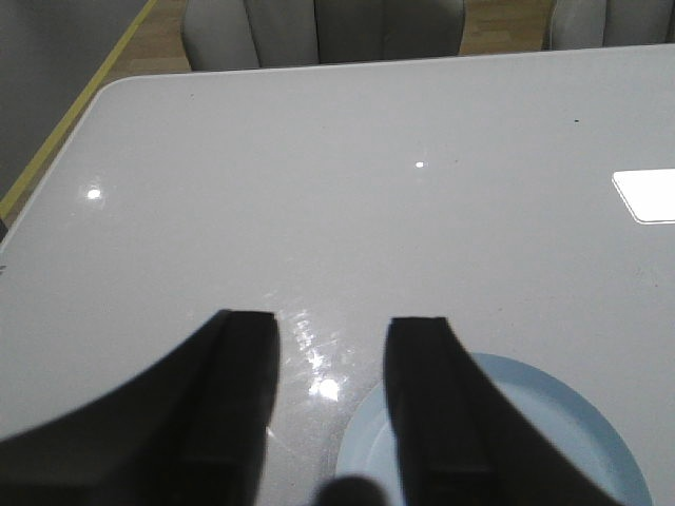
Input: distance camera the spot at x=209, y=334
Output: Approximately 0.104 metres
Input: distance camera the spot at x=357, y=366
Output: Approximately 0.396 metres
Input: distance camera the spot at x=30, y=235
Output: Approximately 0.531 metres
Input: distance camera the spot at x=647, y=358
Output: Approximately 0.388 metres
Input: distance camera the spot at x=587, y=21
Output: Approximately 0.839 metres
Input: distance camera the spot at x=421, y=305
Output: Approximately 0.435 metres
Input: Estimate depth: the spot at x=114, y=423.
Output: Approximately 0.073 metres
